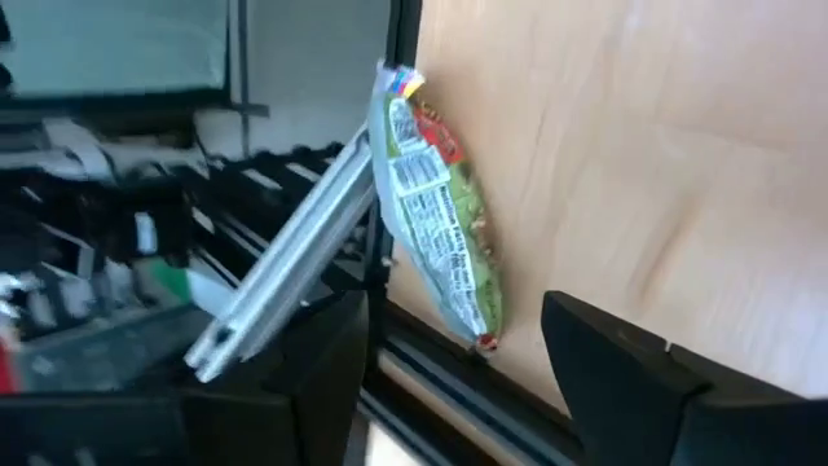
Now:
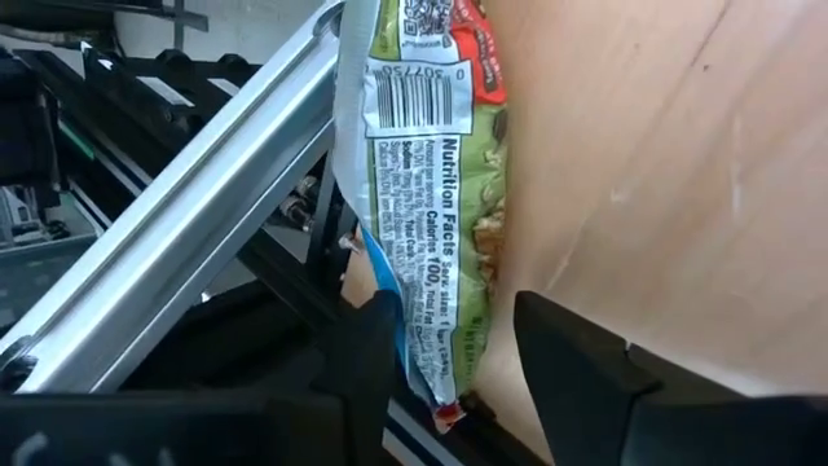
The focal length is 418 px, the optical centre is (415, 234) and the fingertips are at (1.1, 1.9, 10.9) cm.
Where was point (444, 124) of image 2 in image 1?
[436, 179]
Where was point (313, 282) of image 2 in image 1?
[369, 290]
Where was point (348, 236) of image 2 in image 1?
[388, 258]
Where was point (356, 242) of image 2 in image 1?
[392, 261]
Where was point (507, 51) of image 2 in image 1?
[459, 131]
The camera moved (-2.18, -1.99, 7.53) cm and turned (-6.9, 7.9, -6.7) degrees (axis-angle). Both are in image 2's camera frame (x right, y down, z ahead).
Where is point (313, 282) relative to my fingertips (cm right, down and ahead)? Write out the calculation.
In image 1: (369, 290)
Lens distortion: small
With the camera's turn undone = (369, 290) rotated by (6.9, -7.9, 6.7) degrees = (307, 231)
Parallax in y = 231 - 282 = -51 px
Pixels from centre = 231 - 234 = -3 px
Depth = (focal length * move down - pixels from centre * move ahead) / parallax = (418 * (-1.99) - (-3) * 7.53) / (-51) = (-831.82 - (-22.59)) / (-51) = -809.23 / (-51) = 15.9 cm
Right of the camera = (x - centre x) * depth / focal length = (313 - 415) * 15.9 / 418 = -3.9 cm
Down from the camera = (y - centre y) * depth / focal length = (282 - 234) * 15.9 / 418 = 1.8 cm
Offset = (right, down, depth) - fingertips = (-3.9, 1.8, 15.9) - (1.1, 1.9, 10.9) = (-5.0, -0.1, 5.0) cm
Would closing now pinch that exact spot? no
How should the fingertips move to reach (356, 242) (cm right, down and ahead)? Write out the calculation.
In image 1: (392, 261)
Lens distortion: small
With the camera's turn undone = (392, 261) rotated by (6.9, -7.9, 6.7) degrees = (333, 204)
Parallax in y = 204 - 242 = -38 px
Pixels from centre = 204 - 234 = -30 px
Depth = (focal length * move down - pixels from centre * move ahead) / parallax = (418 * (-1.99) - (-30) * 7.53) / (-38) = (-831.82 - (-225.9)) / (-38) = -605.92 / (-38) = 15.9 cm
Right of the camera = (x - centre x) * depth / focal length = (356 - 415) * 15.9 / 418 = -2.2 cm
Down from the camera = (y - centre y) * depth / focal length = (242 - 234) * 15.9 / 418 = 0.3 cm
Offset = (right, down, depth) - fingertips = (-2.2, 0.3, 15.9) - (1.1, 1.9, 10.9) = (-3.3, -1.6, 5.0) cm
Would closing now pinch that exact spot? no
